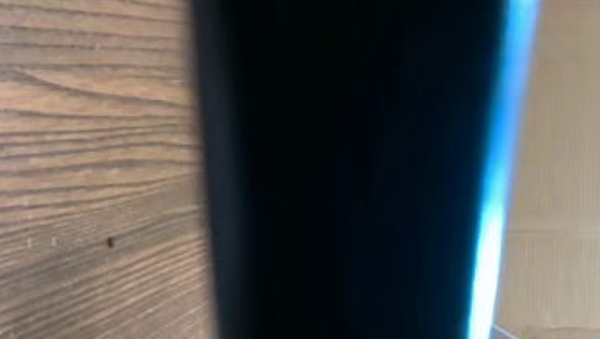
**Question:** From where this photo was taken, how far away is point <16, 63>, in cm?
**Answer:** 22.2 centimetres.

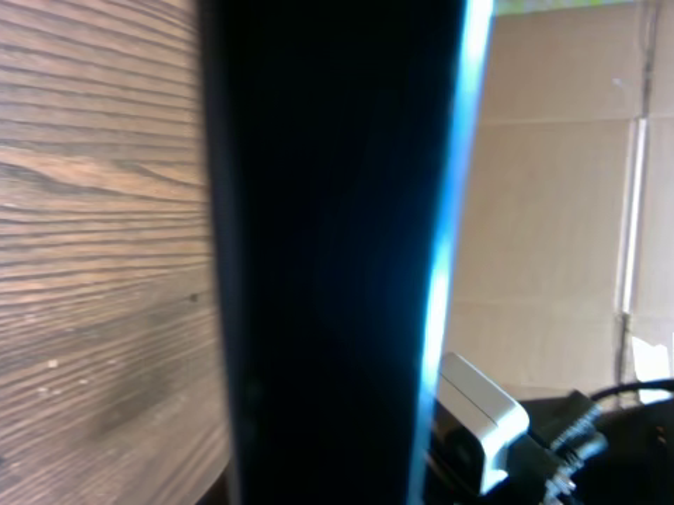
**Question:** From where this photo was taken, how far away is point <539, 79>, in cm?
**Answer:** 88.3 centimetres.

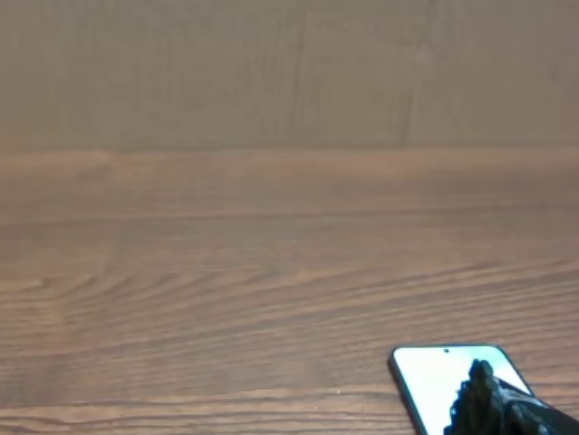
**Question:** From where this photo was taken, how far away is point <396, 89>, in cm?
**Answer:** 62.8 centimetres.

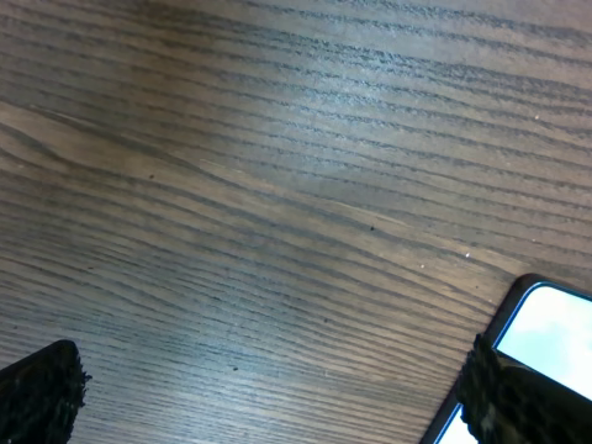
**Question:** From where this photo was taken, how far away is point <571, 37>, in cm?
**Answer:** 14.7 centimetres.

